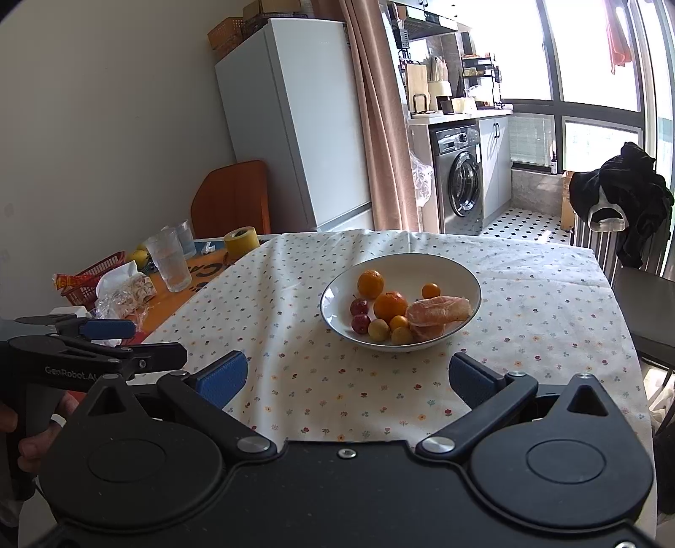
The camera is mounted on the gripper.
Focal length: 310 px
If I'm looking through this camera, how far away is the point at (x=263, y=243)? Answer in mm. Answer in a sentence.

The distance from the camera to the point at (x=263, y=243) is 750 mm.

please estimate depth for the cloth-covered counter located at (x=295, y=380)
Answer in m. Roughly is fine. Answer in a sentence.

The cloth-covered counter located at (x=295, y=380) lies at roughly 0.35 m from the camera.

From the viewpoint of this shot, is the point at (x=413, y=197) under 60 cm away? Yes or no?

No.

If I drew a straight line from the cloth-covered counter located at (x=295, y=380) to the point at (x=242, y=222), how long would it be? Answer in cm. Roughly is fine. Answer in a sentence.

The segment joining the cloth-covered counter located at (x=295, y=380) and the point at (x=242, y=222) has a length of 106 cm.

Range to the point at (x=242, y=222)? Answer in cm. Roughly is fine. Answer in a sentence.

In this image, the depth of the point at (x=242, y=222) is roughly 127 cm.

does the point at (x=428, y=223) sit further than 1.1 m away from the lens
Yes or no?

Yes.

